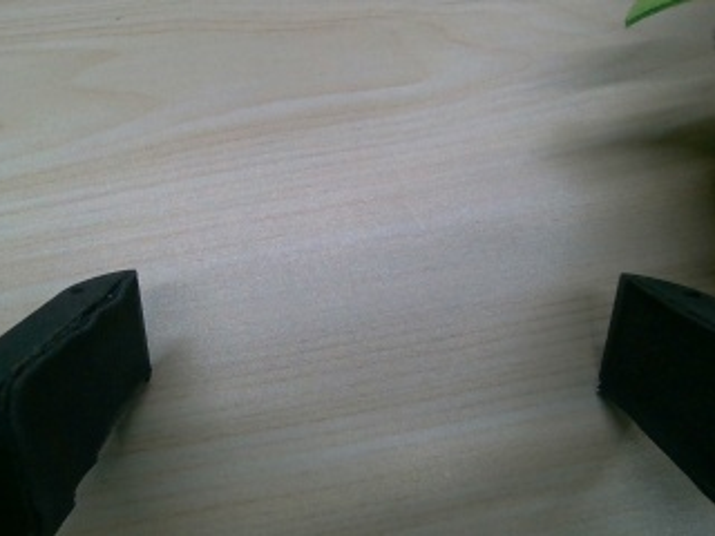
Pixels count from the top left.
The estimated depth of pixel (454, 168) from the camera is 12.4 cm.
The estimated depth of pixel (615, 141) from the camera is 13.0 cm.
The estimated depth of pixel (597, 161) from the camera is 12.7 cm.
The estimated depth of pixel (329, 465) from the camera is 9.3 cm.
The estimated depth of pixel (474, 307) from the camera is 10.8 cm.
